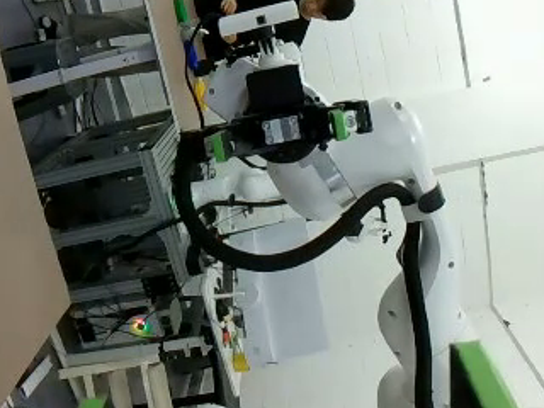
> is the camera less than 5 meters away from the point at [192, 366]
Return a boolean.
True
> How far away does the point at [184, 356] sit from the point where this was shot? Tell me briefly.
I'd say 3.1 meters.
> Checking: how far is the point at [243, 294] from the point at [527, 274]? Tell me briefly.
Best guess: 3.1 meters.
